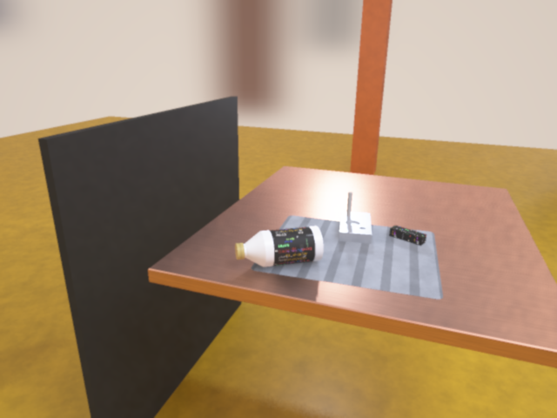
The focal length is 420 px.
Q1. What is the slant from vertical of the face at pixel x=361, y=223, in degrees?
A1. 86°

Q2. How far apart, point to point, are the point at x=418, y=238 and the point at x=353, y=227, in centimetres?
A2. 13.5 centimetres

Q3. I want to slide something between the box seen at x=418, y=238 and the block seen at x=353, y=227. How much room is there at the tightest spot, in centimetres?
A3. 4.1 centimetres

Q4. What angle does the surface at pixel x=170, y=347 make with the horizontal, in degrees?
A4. 90°

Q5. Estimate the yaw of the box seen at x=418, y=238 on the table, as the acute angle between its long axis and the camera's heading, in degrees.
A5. 48°

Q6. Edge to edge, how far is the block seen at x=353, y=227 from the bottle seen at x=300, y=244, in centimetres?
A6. 8.3 centimetres

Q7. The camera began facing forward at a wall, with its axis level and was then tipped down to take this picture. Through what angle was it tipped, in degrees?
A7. 21°

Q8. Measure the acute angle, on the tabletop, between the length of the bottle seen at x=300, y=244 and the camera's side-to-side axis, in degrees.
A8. 15°

